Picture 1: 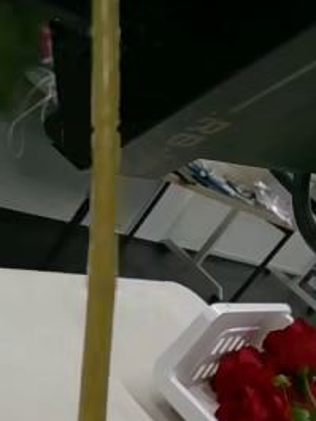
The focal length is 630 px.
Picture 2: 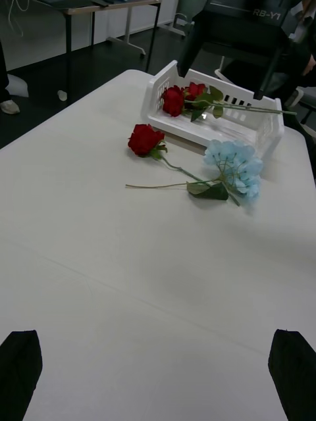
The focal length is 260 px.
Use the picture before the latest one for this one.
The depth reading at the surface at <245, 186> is 319.3 cm.
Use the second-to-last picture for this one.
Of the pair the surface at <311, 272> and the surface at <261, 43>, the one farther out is the surface at <311, 272>.
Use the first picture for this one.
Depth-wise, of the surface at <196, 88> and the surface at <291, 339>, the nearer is the surface at <196, 88>.
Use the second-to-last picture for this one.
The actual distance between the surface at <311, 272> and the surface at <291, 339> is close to 523.5 cm.
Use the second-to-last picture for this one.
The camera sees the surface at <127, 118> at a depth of 13.0 cm.
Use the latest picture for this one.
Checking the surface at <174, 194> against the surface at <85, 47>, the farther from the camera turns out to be the surface at <85, 47>.
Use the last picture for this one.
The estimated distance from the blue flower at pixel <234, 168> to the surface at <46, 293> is 47.6 cm.
